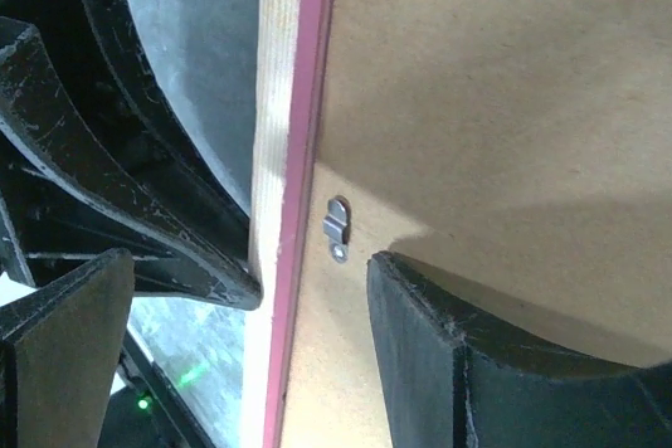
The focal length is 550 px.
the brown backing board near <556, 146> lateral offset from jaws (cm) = 6 right
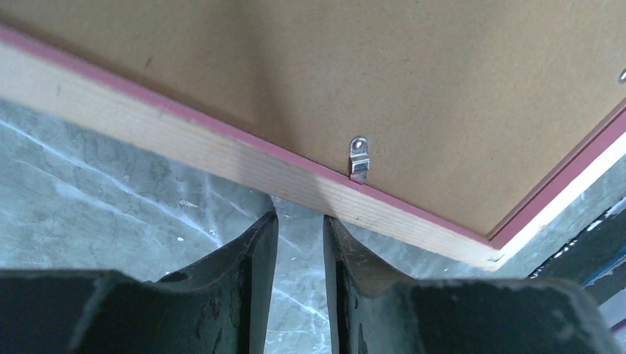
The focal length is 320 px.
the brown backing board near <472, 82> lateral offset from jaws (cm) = 7 right
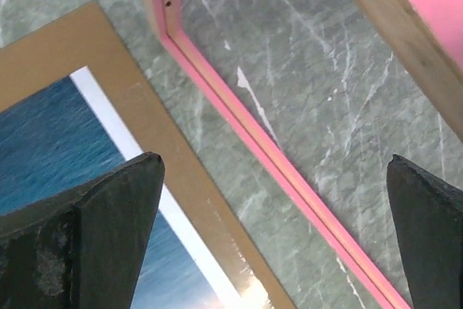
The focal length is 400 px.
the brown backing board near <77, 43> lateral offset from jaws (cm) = 19 left
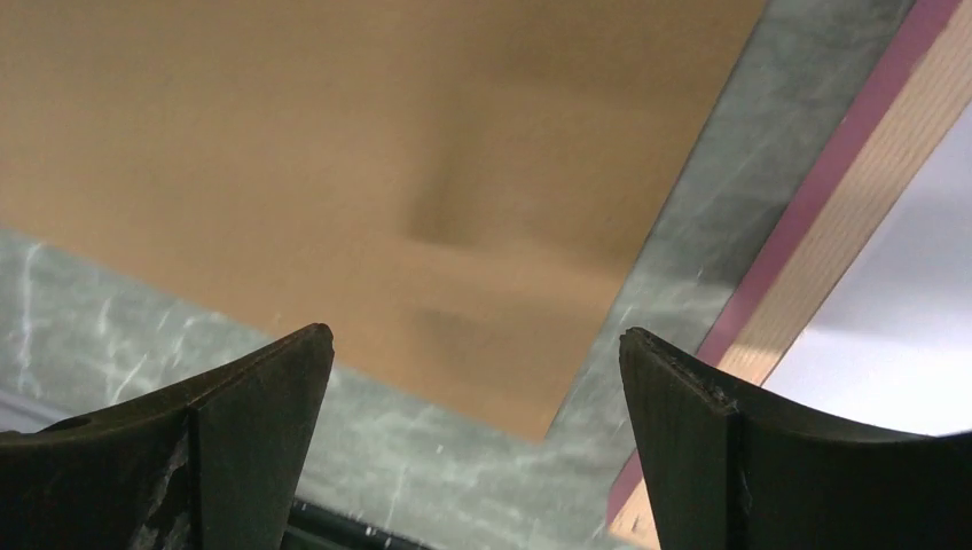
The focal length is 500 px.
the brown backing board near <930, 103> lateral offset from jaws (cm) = 11 right
